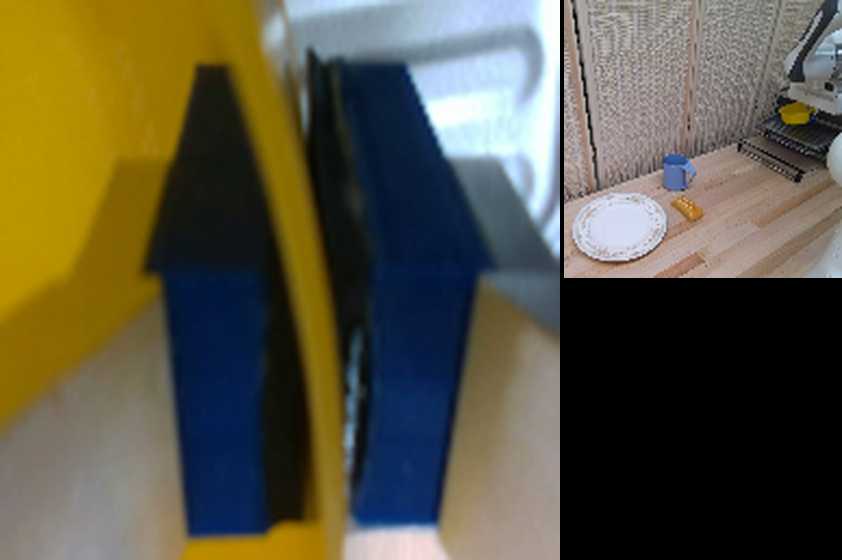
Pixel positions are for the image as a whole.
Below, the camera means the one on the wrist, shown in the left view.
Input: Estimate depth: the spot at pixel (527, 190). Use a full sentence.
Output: The estimated depth of the spot at pixel (527, 190) from the camera is 5.3 inches.
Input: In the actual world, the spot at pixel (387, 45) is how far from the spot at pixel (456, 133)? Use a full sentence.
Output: A straight line from the spot at pixel (387, 45) to the spot at pixel (456, 133) would be 0.9 inches long.
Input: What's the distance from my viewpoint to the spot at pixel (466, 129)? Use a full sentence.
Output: The range from the camera to the spot at pixel (466, 129) is 5.0 inches.
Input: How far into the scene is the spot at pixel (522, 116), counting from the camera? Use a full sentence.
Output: In camera coordinates, the spot at pixel (522, 116) has a depth of 5.0 inches.
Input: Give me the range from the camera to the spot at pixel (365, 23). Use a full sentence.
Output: From the viewpoint of this photo, the spot at pixel (365, 23) is 4.7 inches away.
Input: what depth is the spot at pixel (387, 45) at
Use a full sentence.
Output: Measured from the camera, the spot at pixel (387, 45) is 4.8 inches away.
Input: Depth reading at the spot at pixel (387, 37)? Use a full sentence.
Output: Looking through the camera, the spot at pixel (387, 37) is about 4.7 inches away.
